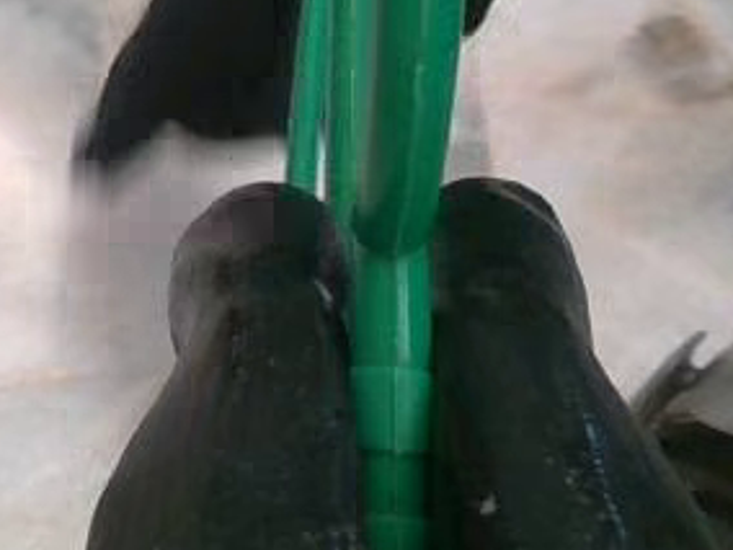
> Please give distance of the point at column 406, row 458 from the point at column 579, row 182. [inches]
33.4 inches
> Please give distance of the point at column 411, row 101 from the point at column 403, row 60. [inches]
0.1 inches
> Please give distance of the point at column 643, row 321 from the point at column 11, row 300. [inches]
19.7 inches
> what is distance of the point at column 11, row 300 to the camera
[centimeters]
71.8 centimeters
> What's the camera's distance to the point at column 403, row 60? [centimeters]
7.0 centimeters
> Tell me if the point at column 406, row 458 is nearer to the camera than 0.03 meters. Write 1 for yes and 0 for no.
0
